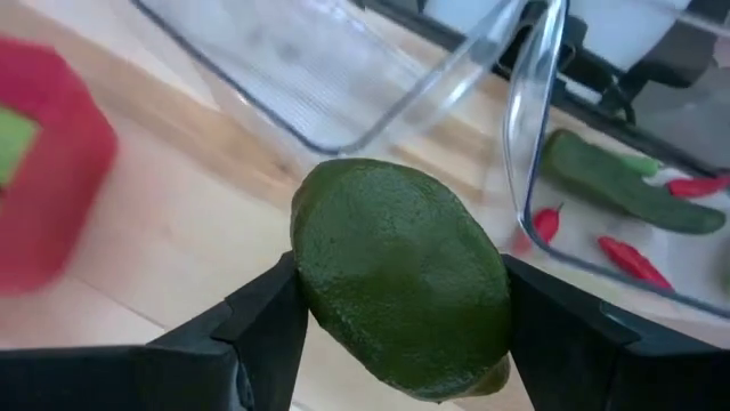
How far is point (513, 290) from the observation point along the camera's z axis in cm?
9.2

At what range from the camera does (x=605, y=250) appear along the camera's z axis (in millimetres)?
258

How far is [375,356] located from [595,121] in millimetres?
287

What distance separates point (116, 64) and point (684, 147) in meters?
0.43

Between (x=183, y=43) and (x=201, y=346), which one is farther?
(x=183, y=43)

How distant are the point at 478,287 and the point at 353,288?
0.03m

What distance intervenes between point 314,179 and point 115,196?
0.19 meters

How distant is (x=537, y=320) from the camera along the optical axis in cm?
8.1

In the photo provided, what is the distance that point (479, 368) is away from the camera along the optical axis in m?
0.09

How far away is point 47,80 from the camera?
19.3 cm

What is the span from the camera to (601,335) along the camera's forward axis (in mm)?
62

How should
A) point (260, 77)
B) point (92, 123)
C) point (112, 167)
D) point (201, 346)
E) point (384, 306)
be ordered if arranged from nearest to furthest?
point (201, 346)
point (384, 306)
point (92, 123)
point (112, 167)
point (260, 77)

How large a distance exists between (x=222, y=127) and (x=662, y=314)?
330mm

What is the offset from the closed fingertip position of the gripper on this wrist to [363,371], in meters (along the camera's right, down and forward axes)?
(-0.013, 0.078, 0.110)

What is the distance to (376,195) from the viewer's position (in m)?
0.10

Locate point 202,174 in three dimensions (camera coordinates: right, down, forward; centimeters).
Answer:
(-11.0, -2.3, 24.4)

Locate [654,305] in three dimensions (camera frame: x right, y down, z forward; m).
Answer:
(0.198, 0.066, 0.253)

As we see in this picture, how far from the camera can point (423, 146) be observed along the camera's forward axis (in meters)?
0.27

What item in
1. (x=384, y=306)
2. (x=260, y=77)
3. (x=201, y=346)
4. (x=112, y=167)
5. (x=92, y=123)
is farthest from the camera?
(x=260, y=77)

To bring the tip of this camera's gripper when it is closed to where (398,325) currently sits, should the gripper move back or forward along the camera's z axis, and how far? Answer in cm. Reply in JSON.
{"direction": "back", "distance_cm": 2.0}

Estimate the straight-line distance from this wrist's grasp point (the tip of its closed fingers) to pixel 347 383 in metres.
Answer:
0.14

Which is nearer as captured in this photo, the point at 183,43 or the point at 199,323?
the point at 199,323

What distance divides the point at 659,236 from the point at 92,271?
1.254 ft

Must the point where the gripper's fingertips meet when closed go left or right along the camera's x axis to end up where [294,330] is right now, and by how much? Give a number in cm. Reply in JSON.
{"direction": "left", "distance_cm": 2.8}

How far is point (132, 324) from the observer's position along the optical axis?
0.21m

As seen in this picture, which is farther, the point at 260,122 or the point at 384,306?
the point at 260,122

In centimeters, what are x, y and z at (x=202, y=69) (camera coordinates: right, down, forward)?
(-12.1, -10.2, 26.6)
